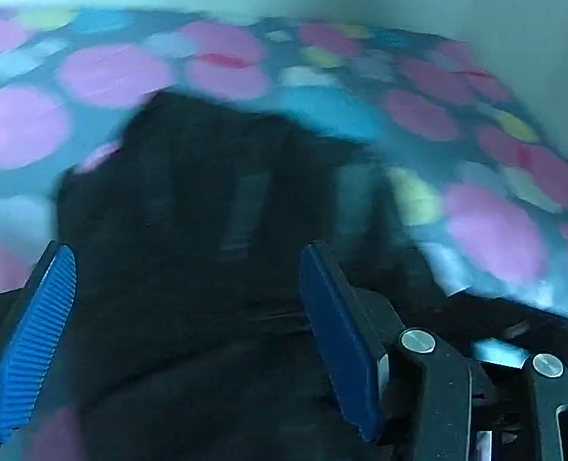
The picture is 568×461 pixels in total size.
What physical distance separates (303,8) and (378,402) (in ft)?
2.961

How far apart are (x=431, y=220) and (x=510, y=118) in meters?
0.435

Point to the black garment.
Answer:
(211, 222)

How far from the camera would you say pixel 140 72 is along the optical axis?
1.906ft

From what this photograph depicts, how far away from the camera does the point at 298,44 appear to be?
761 mm

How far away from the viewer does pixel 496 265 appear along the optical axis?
0.504 meters

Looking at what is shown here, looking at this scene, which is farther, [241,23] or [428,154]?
[241,23]

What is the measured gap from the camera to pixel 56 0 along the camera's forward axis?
659mm

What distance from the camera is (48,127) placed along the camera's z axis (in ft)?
1.522

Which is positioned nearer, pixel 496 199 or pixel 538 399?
pixel 538 399

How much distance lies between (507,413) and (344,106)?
0.624 meters

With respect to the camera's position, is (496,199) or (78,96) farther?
(496,199)

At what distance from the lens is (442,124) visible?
2.314 feet

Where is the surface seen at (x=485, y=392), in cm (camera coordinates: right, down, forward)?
(3.8, 3.2, 7.9)

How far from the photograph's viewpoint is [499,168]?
66.2 cm

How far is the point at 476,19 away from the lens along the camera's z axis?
38.27 inches

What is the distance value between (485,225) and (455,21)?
2.293 ft

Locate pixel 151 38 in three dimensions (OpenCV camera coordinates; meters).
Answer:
(-0.200, -0.295, 0.653)
